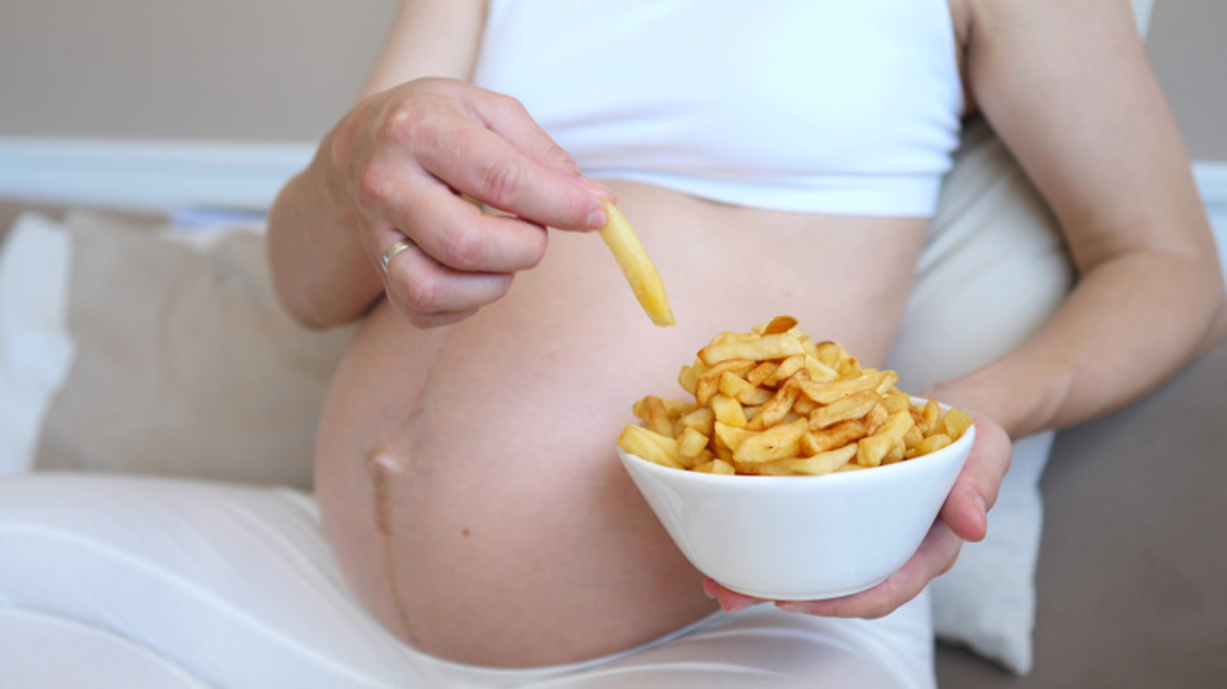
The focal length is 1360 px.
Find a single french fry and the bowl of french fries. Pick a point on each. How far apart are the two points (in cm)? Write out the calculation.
Single french fry: pixel (636, 266), depth ≈ 57.0 cm
Bowl of french fries: pixel (795, 464), depth ≈ 53.8 cm
Difference in the image plane ≈ 10.2 cm
Depth difference = 57.0 − 53.8 = 3.2 cm
Total distance = √(difference in the image plane² + depth difference²) = √(10.2² + 3.2²) = 10.7 cm
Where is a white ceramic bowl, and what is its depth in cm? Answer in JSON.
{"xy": [801, 521], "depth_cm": 54.8}
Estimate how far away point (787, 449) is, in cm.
54.4
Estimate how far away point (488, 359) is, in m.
0.763
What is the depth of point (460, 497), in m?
0.751
